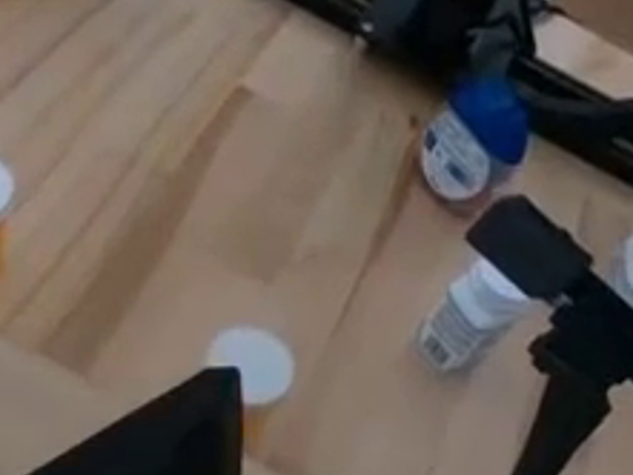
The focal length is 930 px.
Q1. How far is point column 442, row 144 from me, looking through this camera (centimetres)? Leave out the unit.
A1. 66.3

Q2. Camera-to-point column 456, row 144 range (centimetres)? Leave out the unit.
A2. 65.1

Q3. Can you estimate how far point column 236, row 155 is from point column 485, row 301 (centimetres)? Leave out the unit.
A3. 21.2

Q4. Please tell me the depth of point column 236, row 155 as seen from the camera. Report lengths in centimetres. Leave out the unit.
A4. 65.3

